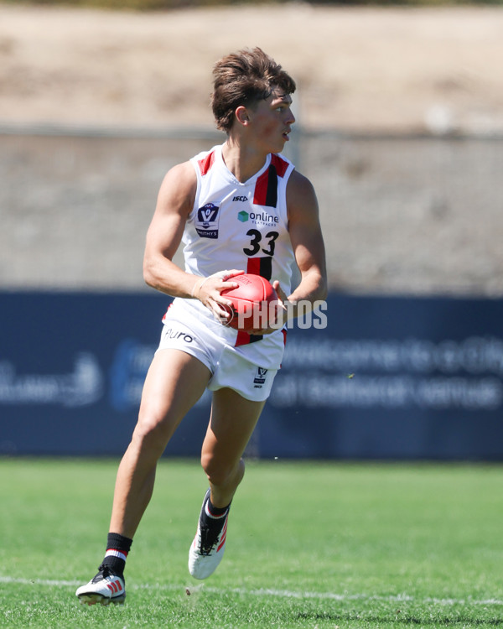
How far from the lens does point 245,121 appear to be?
33.4 ft

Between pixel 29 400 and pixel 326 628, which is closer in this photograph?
pixel 326 628

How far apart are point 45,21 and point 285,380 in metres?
34.5

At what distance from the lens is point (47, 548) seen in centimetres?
1397

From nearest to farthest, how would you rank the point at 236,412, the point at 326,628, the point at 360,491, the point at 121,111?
1. the point at 326,628
2. the point at 236,412
3. the point at 360,491
4. the point at 121,111

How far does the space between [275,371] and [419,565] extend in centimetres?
297

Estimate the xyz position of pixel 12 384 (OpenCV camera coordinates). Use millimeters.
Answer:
(-3022, 884, 25344)

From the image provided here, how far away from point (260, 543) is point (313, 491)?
21.7ft

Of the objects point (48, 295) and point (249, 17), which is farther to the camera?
point (249, 17)

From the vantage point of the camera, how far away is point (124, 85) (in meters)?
51.7

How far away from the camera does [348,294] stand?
26.3 metres

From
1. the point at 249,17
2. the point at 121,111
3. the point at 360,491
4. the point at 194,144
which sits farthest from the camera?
the point at 249,17

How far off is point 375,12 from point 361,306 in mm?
37940

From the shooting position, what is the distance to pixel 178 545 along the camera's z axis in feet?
47.9

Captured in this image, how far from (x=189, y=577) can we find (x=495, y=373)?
1471 centimetres

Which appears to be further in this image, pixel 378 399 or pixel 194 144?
pixel 194 144

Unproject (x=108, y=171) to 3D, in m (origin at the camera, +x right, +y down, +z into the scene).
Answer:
(-2.69, -2.69, 37.78)

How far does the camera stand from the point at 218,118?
34.2ft

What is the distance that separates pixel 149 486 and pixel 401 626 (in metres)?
1.34

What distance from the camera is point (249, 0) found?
66.0m

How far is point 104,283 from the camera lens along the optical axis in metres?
35.0

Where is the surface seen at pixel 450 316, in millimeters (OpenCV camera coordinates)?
(2629, 28, 26500)

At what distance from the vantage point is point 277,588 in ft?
36.8
